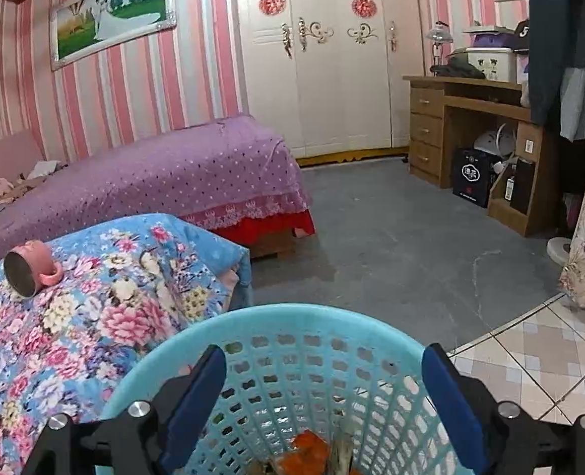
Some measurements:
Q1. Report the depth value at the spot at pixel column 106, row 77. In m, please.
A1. around 2.27 m

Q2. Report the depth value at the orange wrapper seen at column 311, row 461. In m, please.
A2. around 0.26 m

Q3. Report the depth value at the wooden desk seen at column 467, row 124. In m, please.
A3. around 1.61 m

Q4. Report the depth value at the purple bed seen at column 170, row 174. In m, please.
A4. around 0.98 m

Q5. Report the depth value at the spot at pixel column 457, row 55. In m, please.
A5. around 1.63 m

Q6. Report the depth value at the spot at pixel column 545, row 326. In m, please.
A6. around 0.71 m

